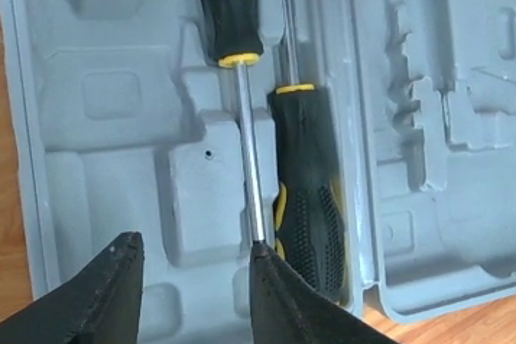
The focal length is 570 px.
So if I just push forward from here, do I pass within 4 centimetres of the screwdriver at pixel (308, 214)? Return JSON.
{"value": false}
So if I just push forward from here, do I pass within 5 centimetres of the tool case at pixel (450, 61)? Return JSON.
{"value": false}
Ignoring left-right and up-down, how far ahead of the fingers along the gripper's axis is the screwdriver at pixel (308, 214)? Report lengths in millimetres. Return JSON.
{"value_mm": 41}
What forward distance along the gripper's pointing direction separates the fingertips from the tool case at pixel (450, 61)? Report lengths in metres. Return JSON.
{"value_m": 0.117}
